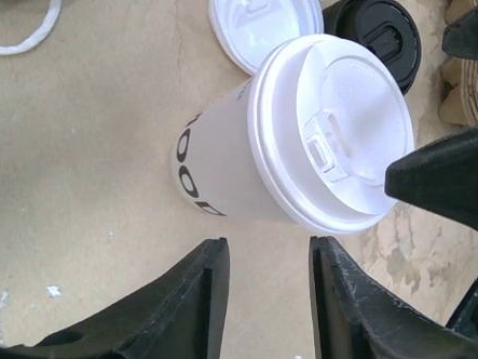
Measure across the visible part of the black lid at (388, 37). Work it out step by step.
Physical size: about 7.8 cm
Opposite edges: (341, 1), (419, 62)
Apparent size = sqrt((419 - 341)^2 + (62 - 1)^2) = 99 px
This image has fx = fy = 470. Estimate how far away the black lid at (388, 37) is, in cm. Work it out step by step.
Distance from the camera = focal length * physical size / apparent size = 470 * 7.8 / 99 = 37.0 cm
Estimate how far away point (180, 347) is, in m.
0.09
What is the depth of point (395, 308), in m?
0.09
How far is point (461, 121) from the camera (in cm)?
43.7
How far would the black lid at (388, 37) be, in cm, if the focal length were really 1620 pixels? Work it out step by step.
Distance from the camera = focal length * physical size / apparent size = 1620 * 7.8 / 99 = 127.6 cm
